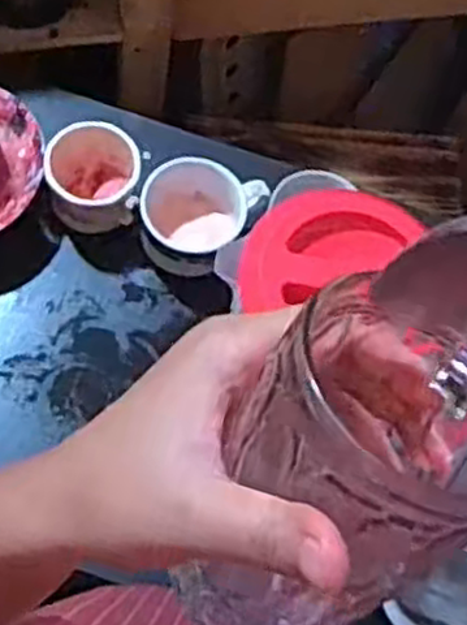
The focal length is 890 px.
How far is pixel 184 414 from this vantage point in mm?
268

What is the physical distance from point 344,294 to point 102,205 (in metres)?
0.490

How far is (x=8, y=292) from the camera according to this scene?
2.459 feet

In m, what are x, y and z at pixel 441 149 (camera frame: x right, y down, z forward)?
(0.220, -0.175, 0.959)

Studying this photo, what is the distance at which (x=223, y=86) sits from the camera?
111.4 centimetres

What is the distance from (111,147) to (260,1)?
0.886 ft

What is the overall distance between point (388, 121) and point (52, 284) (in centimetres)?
64.3

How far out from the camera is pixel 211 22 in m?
0.945

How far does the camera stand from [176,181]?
0.778 m

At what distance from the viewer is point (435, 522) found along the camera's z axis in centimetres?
23.0

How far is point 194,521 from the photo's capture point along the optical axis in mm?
241

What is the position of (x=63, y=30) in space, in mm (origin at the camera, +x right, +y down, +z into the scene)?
(-179, -296, 911)

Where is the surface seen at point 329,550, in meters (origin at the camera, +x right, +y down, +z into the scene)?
(0.023, 0.057, 0.219)

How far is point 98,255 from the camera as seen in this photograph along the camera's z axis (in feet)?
2.541

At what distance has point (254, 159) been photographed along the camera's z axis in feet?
2.658
